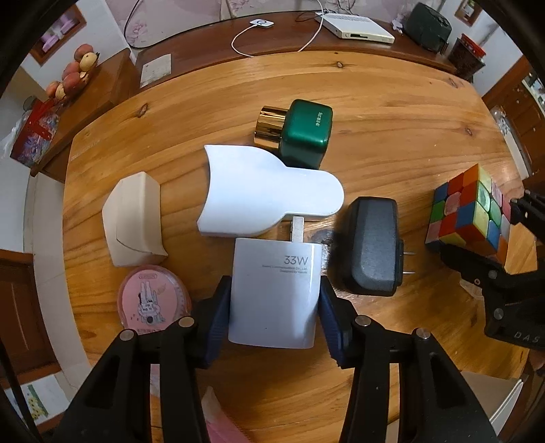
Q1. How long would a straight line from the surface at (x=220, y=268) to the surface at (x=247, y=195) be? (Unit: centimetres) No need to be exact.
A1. 5 cm

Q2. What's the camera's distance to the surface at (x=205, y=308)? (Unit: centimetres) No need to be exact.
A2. 9 cm

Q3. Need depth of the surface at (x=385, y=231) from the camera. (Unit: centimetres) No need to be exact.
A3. 11 cm

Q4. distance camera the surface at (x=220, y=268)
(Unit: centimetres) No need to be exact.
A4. 13 cm

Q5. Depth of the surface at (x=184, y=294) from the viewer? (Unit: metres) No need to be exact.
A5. 0.11 m

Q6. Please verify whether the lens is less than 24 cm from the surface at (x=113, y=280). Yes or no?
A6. yes

